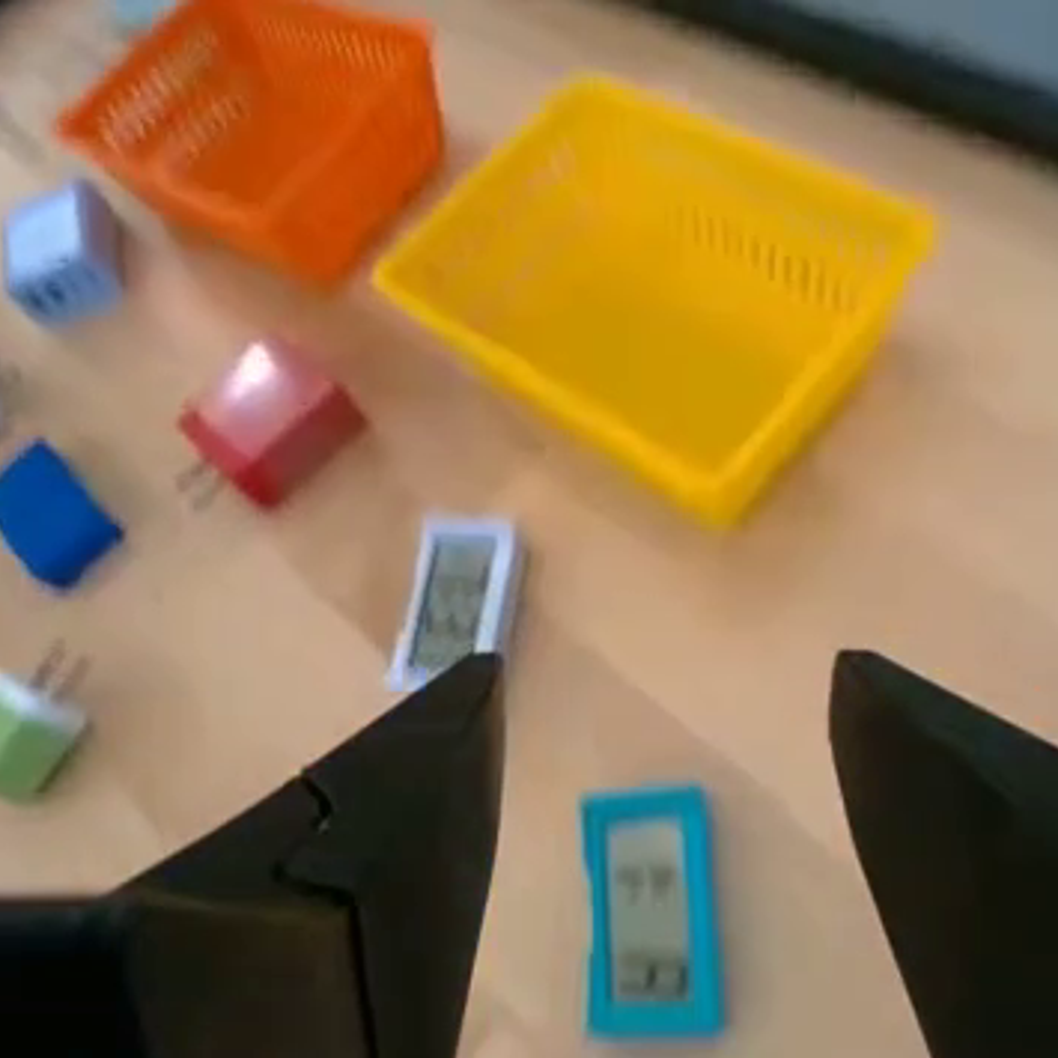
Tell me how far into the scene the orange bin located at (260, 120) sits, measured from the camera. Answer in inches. approximately 19.0 in
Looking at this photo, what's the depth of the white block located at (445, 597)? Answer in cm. approximately 31.7 cm
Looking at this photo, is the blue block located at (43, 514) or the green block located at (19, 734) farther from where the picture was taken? the blue block
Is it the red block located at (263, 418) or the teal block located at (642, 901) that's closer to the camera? the teal block
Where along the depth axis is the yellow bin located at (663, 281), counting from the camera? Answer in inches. approximately 14.5 in
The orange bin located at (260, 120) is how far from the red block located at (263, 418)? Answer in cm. approximately 21.2 cm
